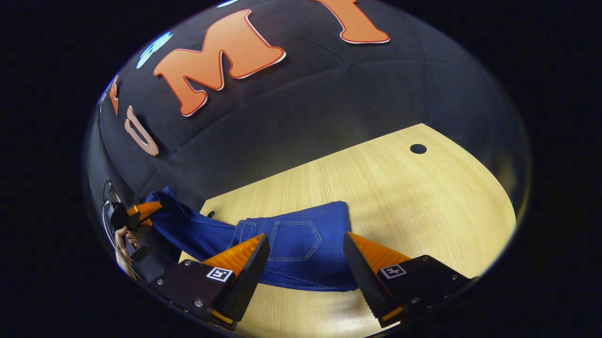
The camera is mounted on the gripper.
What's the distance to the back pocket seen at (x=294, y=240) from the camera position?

Its depth is about 11.4in.

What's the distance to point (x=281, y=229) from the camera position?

Its depth is about 12.7in.

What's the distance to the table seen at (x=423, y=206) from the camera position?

Its depth is about 9.3in.

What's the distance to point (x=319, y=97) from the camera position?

Its depth is about 14.7in.

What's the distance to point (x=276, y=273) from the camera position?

Its depth is about 9.4in.

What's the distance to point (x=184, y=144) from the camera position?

Its depth is about 17.5in.

